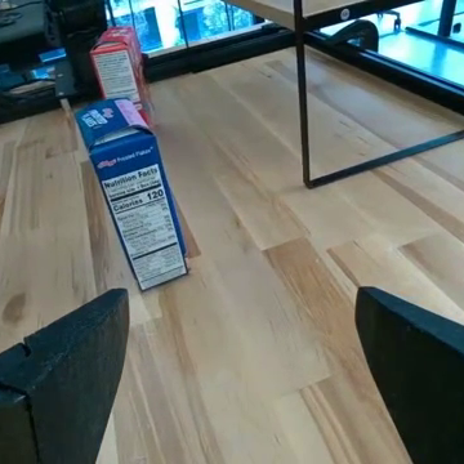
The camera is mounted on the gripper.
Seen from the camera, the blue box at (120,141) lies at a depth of 9.8 inches.
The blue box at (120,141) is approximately 1.6 inches in width.
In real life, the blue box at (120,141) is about 5.3 inches long.
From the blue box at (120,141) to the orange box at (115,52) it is 9.2 inches.
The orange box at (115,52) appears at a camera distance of 17.1 inches.
